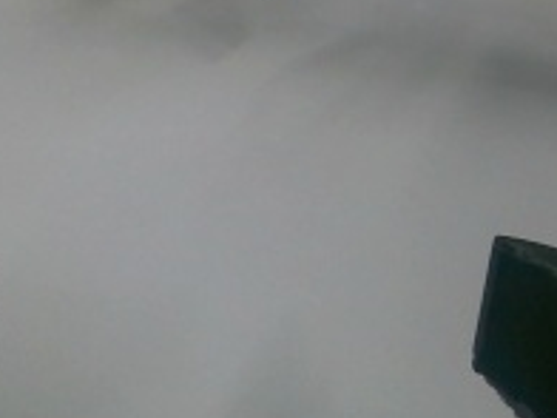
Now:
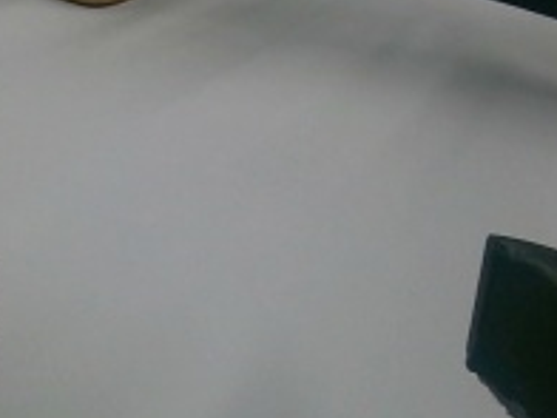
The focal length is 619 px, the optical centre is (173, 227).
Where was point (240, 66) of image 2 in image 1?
[234, 40]
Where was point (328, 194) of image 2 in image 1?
[329, 173]
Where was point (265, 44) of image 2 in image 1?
[260, 16]
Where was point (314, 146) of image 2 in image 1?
[313, 122]
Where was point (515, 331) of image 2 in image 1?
on the gripper
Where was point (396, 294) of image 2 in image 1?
[402, 275]
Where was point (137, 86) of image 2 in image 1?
[129, 63]
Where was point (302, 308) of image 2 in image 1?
[306, 293]
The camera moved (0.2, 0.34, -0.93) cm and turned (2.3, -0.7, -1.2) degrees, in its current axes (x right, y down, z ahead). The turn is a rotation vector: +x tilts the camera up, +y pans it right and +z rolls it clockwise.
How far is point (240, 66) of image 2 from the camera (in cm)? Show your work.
Match in image 1: (234, 40)
Lens distortion: small
Without the rotation = (234, 40) rotated by (-2.3, 0.7, 1.2) degrees = (245, 68)
Parallax in x = 245 - 240 = 5 px, too small to triangulate
Depth by eye ~ 36.4 cm
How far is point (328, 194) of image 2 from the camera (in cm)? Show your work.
Match in image 1: (329, 173)
Lens distortion: small
Without the rotation = (329, 173) rotated by (-2.3, 0.7, 1.2) degrees = (337, 201)
Parallax in x = 337 - 328 = 9 px, too small to triangulate
Depth by eye ~ 28.3 cm
